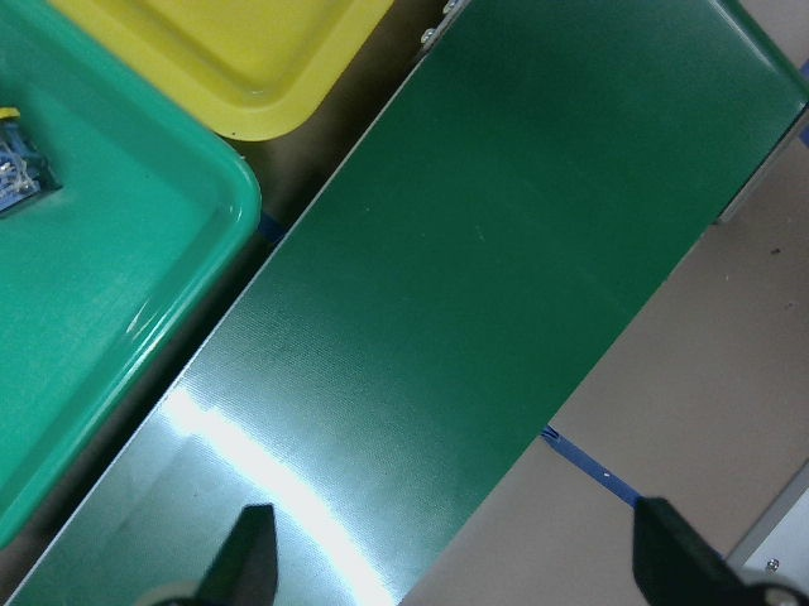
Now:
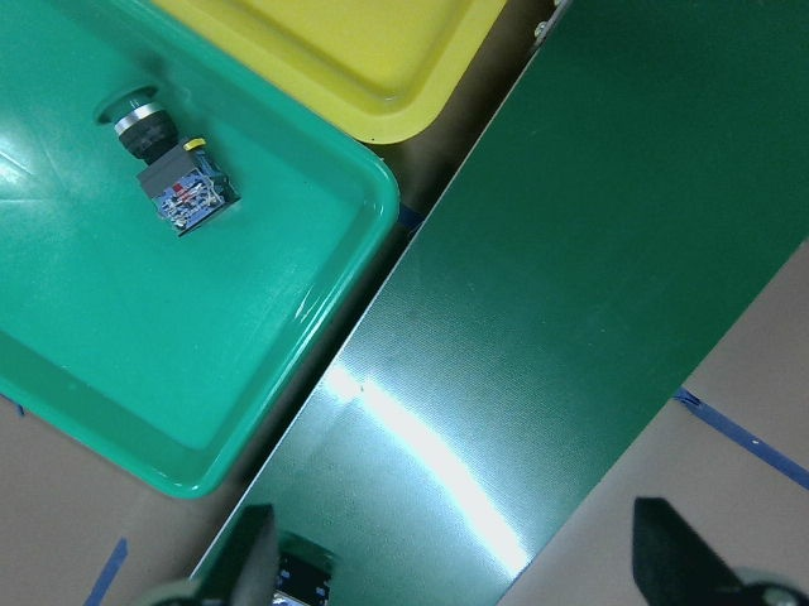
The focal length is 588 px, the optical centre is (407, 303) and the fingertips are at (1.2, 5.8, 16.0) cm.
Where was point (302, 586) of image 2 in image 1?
out of view
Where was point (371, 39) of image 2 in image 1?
[239, 26]
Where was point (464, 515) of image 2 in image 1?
[323, 557]
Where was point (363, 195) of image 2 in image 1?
[218, 196]
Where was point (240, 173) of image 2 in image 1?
[64, 157]
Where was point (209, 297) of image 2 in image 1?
[14, 305]
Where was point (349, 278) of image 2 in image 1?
[196, 291]
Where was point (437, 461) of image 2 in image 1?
[290, 499]
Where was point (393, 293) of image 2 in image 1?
[245, 310]
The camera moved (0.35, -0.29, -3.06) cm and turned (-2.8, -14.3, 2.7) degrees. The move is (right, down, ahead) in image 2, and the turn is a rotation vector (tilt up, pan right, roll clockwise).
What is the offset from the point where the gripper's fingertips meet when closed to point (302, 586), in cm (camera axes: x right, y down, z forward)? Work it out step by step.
In image 1: out of view, so can't triangulate
Depth: about 32.3 cm
Right of the camera = (x - centre x) * depth / focal length = (302 - 407) * 32.3 / 588 = -5.8 cm
Down from the camera = (y - centre y) * depth / focal length = (586 - 303) * 32.3 / 588 = 15.5 cm
From the fingertips = (right, down, depth) - fingertips = (-5.8, 15.5, 32.3) - (1.2, 5.8, 16.0) = (-7.0, 9.7, 16.3) cm
Between the fingers? no
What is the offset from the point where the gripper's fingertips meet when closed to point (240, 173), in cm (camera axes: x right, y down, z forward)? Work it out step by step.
In image 1: (64, 157)
Lens distortion: small
With the camera's turn undone = (64, 157) rotated by (2.8, 14.3, -2.7) degrees = (230, 155)
Shift in y = 155 - 173 = -18 px
Pixels from centre = 155 - 303 = -148 px
Depth = (focal length * move down - pixels from centre * move ahead) / shift = (588 * (-0.29) - (-148) * (-3.06)) / (-18) = (-170.52 - 452.88) / (-18) = -623.4 / (-18) = 34.6 cm
Right of the camera = (x - centre x) * depth / focal length = (240 - 407) * 34.6 / 588 = -9.8 cm
Down from the camera = (y - centre y) * depth / focal length = (173 - 303) * 34.6 / 588 = -7.6 cm
From the fingertips = (right, down, depth) - fingertips = (-9.8, -7.6, 34.6) - (1.2, 5.8, 16.0) = (-11.0, -13.4, 18.6) cm
Between the fingers? no
